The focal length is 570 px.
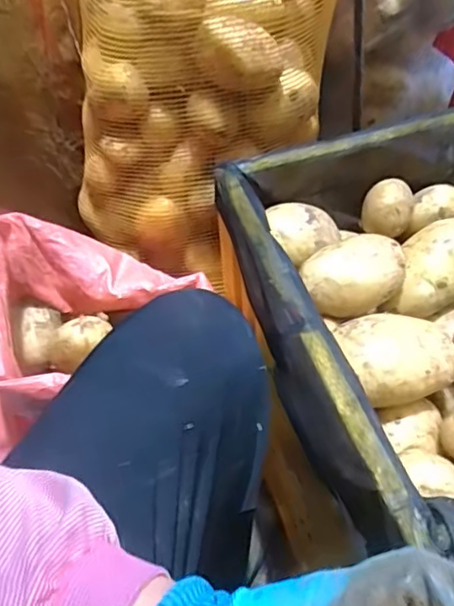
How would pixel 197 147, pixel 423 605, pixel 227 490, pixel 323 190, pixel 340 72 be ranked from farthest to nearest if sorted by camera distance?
1. pixel 340 72
2. pixel 197 147
3. pixel 323 190
4. pixel 227 490
5. pixel 423 605

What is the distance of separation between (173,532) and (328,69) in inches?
26.36

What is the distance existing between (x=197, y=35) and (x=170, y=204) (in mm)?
210

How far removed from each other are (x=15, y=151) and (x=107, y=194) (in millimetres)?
147

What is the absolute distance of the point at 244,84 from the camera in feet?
2.18

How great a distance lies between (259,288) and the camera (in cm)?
48.7

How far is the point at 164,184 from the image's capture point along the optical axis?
0.76m

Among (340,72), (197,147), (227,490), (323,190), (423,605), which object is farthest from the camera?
(340,72)

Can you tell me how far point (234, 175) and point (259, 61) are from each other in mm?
174

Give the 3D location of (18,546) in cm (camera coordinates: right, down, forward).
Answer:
(-10.3, 12.1, 28.7)

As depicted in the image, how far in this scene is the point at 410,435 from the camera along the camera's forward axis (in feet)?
1.56

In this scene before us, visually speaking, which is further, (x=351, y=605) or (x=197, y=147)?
(x=197, y=147)

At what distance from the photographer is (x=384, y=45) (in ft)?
2.50

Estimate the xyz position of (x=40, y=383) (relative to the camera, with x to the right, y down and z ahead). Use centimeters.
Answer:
(-18.9, 8.3, 59.1)

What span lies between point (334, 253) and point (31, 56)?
499 mm

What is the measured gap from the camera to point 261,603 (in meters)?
0.25

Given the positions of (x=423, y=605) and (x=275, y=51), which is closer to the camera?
(x=423, y=605)

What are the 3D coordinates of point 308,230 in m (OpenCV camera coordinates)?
(0.082, -0.072, 0.576)

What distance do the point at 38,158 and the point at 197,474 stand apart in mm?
606

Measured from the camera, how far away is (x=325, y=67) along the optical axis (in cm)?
80.0

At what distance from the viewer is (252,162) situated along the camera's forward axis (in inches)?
23.11

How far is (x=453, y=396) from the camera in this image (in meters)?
0.53

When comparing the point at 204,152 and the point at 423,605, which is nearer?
the point at 423,605
